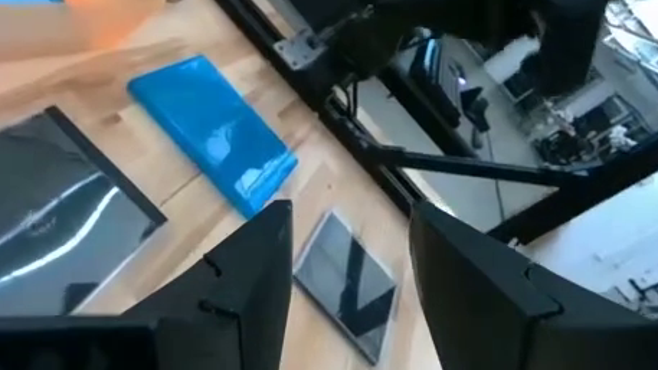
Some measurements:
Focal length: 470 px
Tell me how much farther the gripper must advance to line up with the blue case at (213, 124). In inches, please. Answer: To be level with the blue case at (213, 124), the gripper must still advance 14.2 in.
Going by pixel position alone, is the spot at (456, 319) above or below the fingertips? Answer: In the picture, the spot at (456, 319) is below the fingertips.
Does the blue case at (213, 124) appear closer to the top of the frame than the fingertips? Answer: Yes.
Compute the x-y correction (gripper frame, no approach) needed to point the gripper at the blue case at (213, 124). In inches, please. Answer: Aligning the claw with the blue case at (213, 124) in the gripper frame takes 4.4 in to the left and 3.7 in down.
